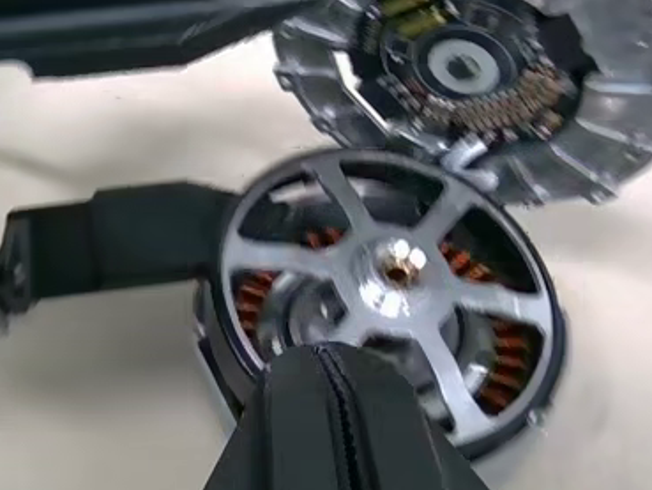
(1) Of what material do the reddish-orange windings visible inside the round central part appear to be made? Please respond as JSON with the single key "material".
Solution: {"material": "copper"}
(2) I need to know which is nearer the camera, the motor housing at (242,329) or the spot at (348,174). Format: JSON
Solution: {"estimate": "motor housing at (242,329)"}
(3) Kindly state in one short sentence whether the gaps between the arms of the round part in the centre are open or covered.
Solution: The gaps between the arms are open.
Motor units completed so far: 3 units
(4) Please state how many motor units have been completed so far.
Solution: 3 units
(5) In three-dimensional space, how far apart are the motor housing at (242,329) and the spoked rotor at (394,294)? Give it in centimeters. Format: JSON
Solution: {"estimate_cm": 3.8}
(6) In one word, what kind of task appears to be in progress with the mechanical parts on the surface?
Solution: Assembly
